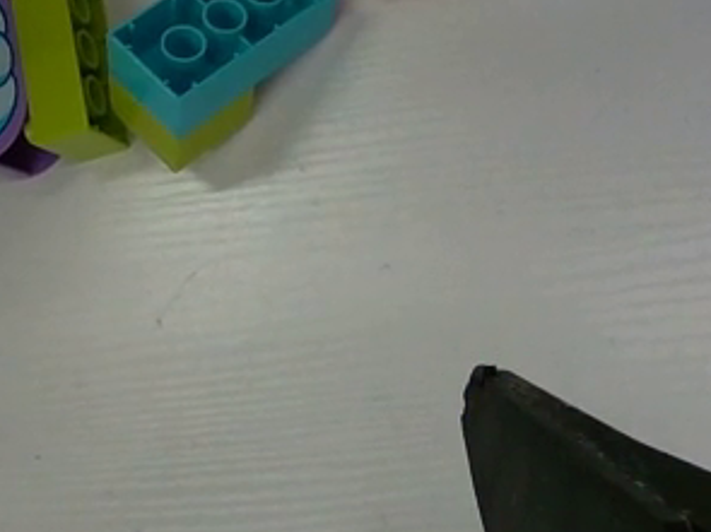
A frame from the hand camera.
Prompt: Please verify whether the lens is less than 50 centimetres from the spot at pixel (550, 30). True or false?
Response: True

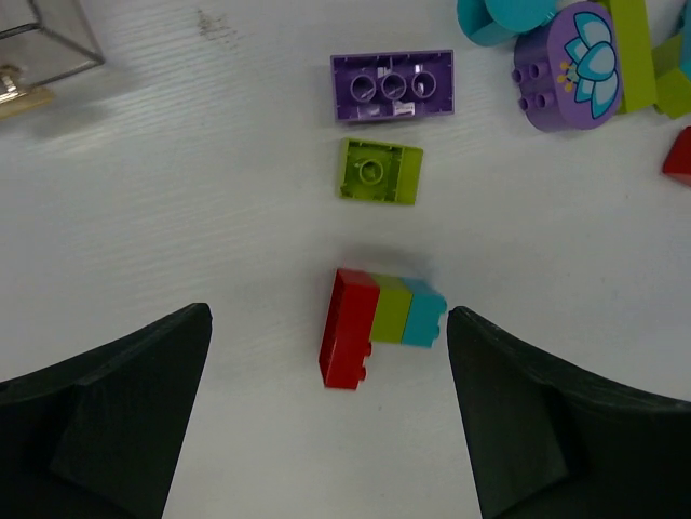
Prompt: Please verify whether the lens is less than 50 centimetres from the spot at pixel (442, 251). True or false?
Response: True

